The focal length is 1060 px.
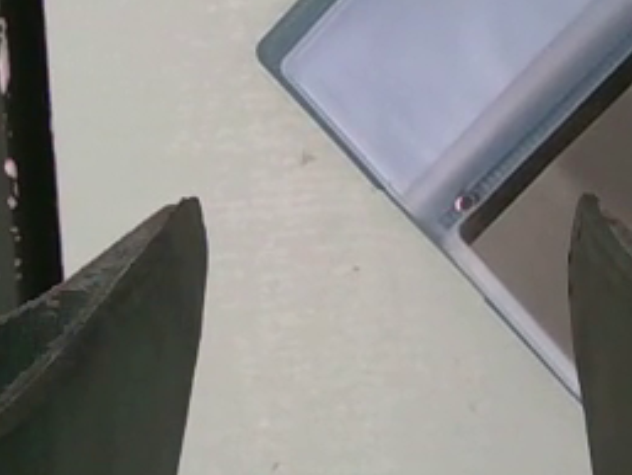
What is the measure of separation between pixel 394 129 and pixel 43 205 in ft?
0.414

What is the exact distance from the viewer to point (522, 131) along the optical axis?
291mm

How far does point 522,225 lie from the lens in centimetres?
28.9

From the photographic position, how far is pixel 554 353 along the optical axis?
0.946 feet

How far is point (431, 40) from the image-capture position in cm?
29.7

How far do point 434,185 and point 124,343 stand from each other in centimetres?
20.3

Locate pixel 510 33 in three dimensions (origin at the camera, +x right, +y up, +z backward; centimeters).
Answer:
(5.4, 5.7, -28.9)

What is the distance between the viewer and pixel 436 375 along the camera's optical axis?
0.316m

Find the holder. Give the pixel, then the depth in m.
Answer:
[475,1], 0.291 m

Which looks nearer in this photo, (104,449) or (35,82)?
(104,449)

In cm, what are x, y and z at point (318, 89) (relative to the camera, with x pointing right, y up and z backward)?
(0.1, 4.4, -31.0)

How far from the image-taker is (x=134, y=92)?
34.1 centimetres

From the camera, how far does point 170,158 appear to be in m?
0.339

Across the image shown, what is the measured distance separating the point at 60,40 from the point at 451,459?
18.1 cm

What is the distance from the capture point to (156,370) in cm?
12.1

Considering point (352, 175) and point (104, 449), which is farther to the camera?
point (352, 175)

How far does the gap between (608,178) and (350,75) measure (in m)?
0.080
